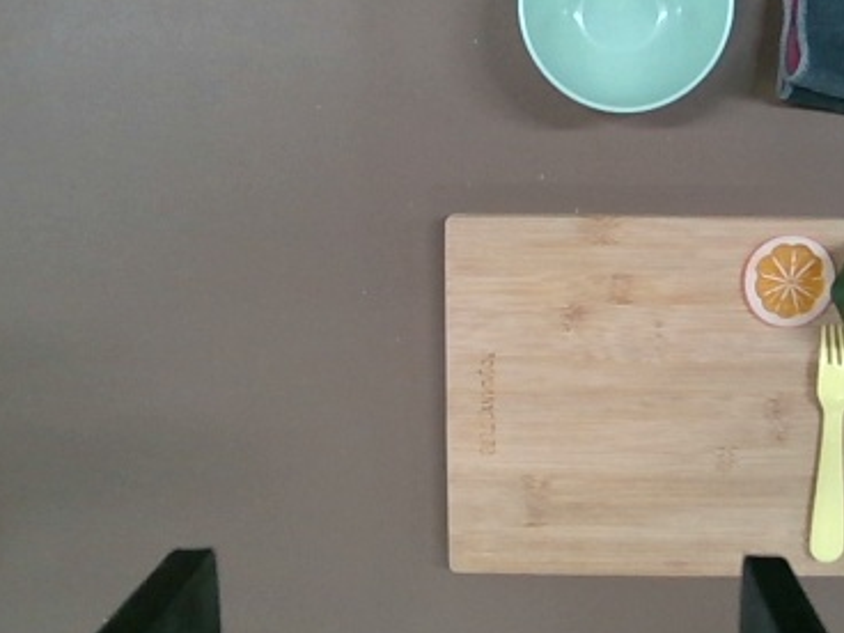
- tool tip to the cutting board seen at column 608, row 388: 16.1 in
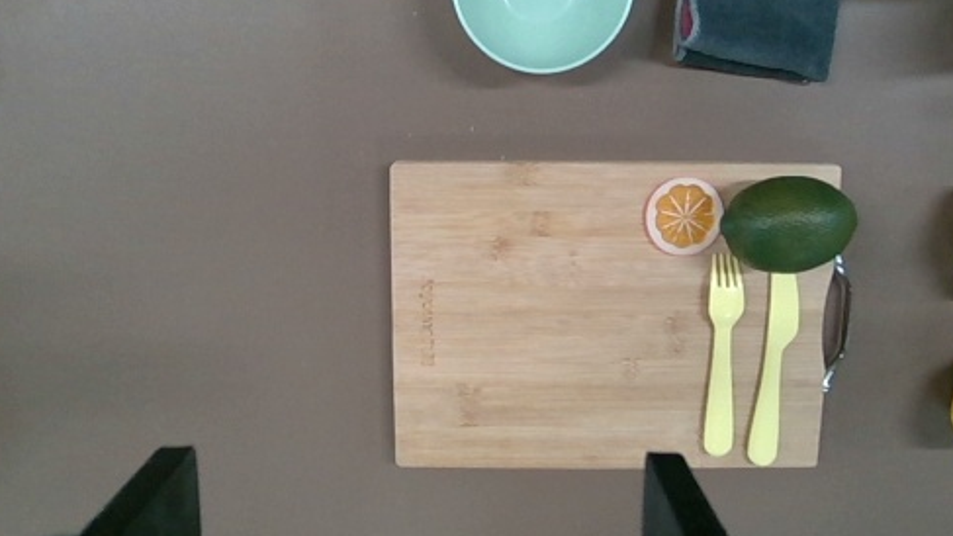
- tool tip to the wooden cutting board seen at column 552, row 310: 16.1 in
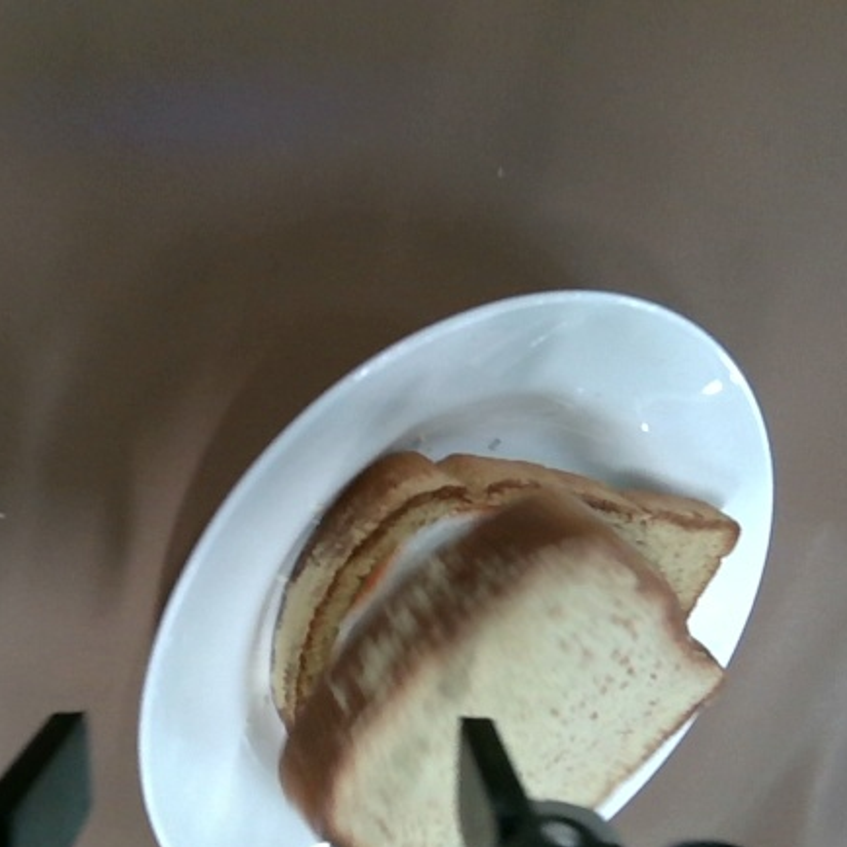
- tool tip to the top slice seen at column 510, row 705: 2.2 in
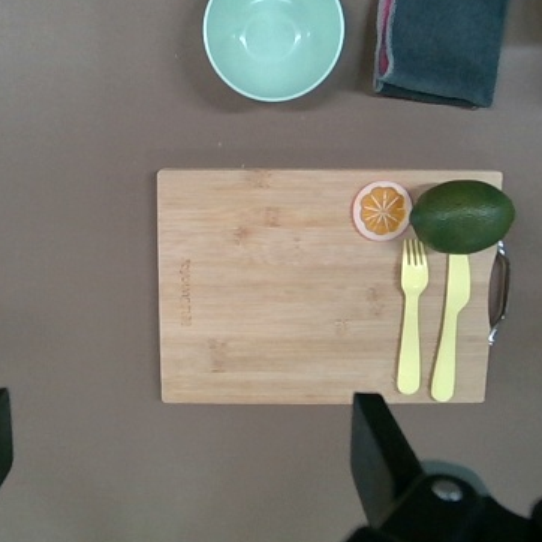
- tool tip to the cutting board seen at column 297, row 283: 16.2 in
